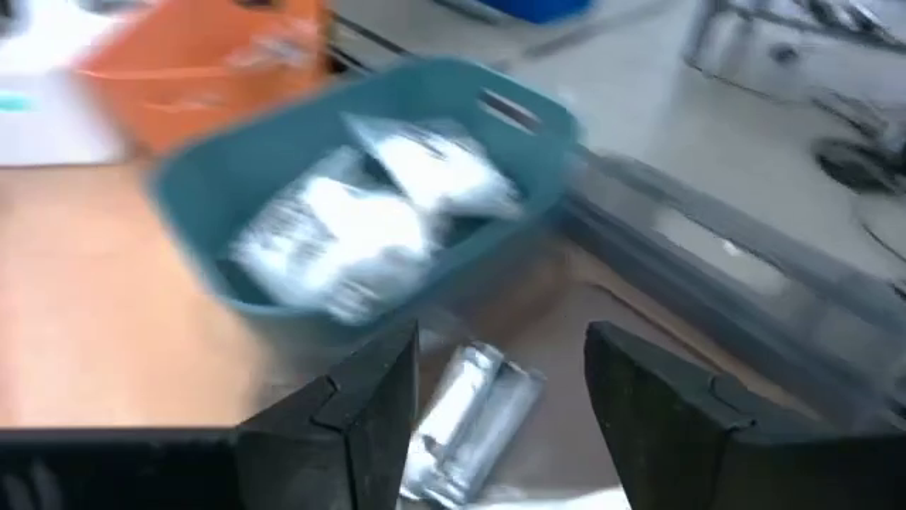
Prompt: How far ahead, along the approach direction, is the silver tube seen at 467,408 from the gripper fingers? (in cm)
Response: 7.7 cm.

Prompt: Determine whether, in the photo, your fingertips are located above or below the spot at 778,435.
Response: Above.

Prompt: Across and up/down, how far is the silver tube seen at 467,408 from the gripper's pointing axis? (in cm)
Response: Left 0.5 cm, then down 8.4 cm.

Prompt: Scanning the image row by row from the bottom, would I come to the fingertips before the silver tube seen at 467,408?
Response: No.

